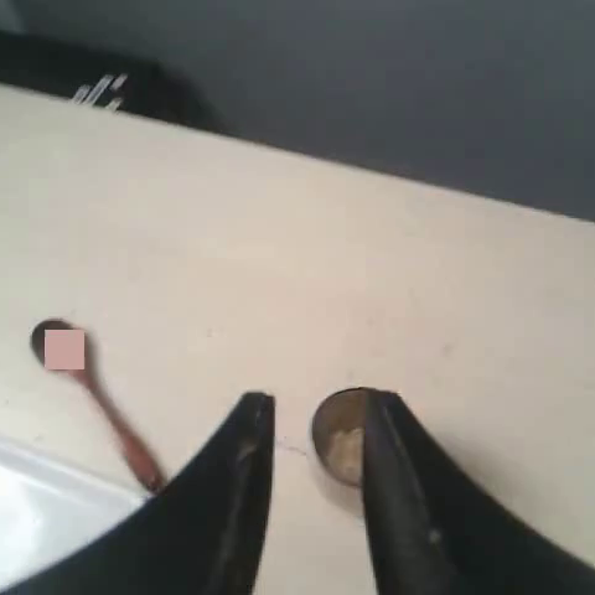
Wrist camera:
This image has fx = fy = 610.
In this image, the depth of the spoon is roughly 49.7 centimetres.
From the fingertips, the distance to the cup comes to 31.4 centimetres.
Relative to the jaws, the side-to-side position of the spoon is 17.3 centimetres to the left.
